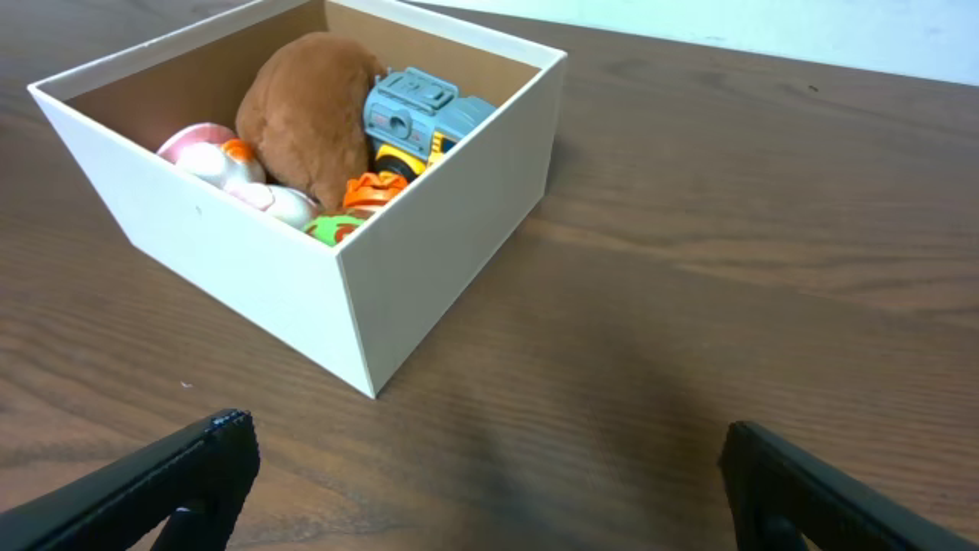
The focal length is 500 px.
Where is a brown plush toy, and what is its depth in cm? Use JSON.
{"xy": [300, 124], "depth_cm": 27.4}
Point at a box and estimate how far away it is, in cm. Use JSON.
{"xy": [352, 300], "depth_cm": 18.4}
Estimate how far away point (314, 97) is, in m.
0.275
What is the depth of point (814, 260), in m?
0.320
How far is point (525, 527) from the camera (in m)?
0.206
